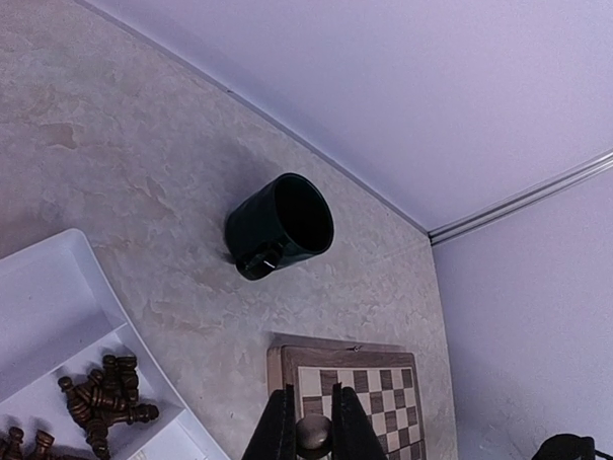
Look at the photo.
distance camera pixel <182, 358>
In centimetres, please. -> 29.2 cm
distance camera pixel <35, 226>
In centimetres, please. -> 23.1 cm
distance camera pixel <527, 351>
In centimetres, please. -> 64.7 cm
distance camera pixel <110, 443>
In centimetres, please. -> 20.9 cm
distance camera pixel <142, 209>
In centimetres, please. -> 31.7 cm
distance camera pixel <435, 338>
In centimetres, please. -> 67.8 cm
